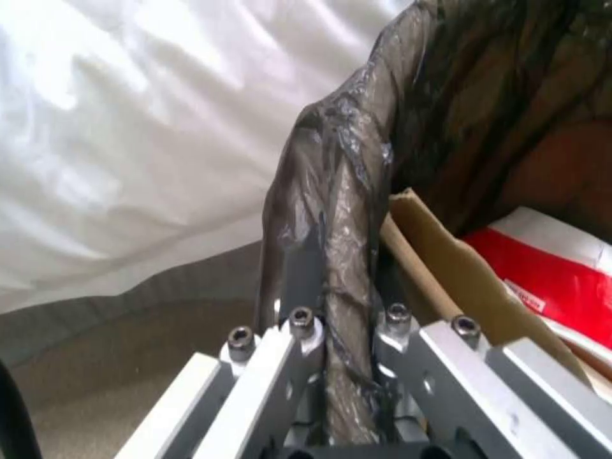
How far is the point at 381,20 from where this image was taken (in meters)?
0.250

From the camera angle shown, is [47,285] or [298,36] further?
[47,285]

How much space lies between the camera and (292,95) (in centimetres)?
26.5

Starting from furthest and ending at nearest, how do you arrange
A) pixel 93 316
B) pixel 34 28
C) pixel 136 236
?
pixel 93 316 > pixel 136 236 > pixel 34 28

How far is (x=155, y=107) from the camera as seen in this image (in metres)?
0.249

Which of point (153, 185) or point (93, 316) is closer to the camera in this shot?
point (153, 185)

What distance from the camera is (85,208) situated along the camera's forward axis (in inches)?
11.04

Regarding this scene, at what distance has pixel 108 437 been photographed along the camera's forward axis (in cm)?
52.4

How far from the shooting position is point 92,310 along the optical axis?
0.611 metres

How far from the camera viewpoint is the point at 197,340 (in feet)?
1.990

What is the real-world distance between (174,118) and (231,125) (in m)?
0.045

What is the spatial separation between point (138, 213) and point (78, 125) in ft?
0.234

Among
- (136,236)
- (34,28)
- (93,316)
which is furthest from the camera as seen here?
(93,316)

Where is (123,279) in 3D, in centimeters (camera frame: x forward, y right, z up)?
(34.3, -20.0, -3.9)

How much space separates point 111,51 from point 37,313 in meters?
0.543

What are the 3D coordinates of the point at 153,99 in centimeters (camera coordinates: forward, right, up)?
(24.6, -11.9, 7.9)

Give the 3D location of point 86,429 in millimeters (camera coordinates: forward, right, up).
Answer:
(534, -376, -255)

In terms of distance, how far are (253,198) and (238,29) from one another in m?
0.114

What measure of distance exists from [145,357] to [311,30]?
21.81 inches

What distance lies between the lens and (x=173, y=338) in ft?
2.008

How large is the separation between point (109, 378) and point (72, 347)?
0.381ft

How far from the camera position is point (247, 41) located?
9.58 inches
